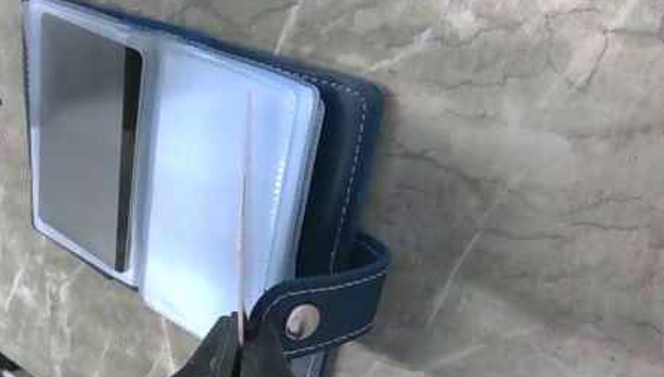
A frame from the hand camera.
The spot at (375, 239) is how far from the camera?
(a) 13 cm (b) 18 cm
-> b
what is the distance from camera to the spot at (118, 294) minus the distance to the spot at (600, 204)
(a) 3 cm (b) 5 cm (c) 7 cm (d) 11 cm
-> d
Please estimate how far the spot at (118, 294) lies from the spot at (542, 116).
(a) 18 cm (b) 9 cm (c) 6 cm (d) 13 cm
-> a
